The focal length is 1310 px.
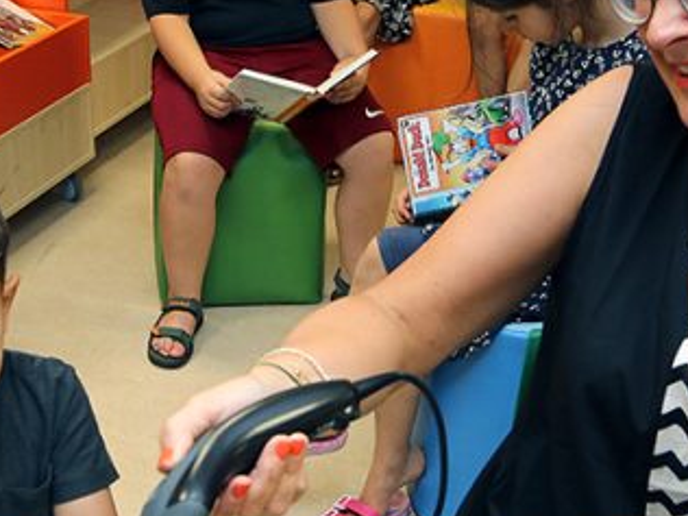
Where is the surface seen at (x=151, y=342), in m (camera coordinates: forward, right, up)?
(3.21, -0.48, -0.21)

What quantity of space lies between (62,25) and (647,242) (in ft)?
9.15

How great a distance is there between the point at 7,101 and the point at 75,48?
0.39 m

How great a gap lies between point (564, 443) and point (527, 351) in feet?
1.94

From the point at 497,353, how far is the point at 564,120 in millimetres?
692

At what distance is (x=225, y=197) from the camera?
3.39 metres

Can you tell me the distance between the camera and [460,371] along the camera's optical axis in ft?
6.90

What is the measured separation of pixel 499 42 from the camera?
144 inches

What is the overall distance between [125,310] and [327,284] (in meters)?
0.60

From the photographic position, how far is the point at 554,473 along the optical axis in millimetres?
1387

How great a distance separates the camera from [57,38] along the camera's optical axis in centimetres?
374

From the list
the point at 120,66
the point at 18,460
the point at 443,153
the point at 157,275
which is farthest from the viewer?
the point at 120,66

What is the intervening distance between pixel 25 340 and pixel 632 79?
2.17 m

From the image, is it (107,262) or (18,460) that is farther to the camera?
(107,262)

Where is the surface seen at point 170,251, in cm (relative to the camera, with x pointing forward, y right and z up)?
(330, -44, 2)

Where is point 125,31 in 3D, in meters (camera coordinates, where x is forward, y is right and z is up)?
(4.45, -0.74, 0.76)

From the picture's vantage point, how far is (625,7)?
1289 mm

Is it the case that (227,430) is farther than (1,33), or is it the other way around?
(1,33)

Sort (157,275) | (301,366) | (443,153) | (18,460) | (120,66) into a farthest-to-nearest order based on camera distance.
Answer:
(120,66) → (157,275) → (443,153) → (18,460) → (301,366)

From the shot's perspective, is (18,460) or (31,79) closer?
(18,460)

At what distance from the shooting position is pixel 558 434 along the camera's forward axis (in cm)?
138

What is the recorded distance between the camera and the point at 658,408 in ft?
4.25

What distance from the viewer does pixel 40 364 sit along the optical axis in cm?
148
